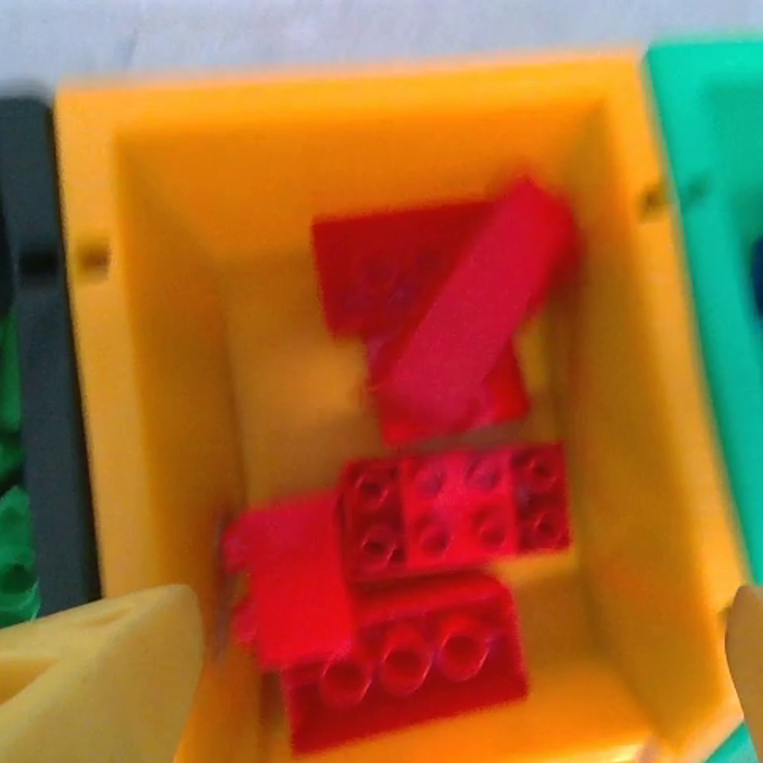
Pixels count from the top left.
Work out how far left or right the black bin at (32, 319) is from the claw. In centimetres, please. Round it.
left 8 cm
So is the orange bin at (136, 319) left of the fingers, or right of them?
left
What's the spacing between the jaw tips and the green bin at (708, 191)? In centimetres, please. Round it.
10 cm
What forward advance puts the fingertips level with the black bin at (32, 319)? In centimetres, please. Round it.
4 cm
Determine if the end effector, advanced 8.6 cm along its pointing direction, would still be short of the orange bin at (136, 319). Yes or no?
no
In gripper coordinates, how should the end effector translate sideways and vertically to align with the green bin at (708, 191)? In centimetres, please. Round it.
right 5 cm, then up 5 cm
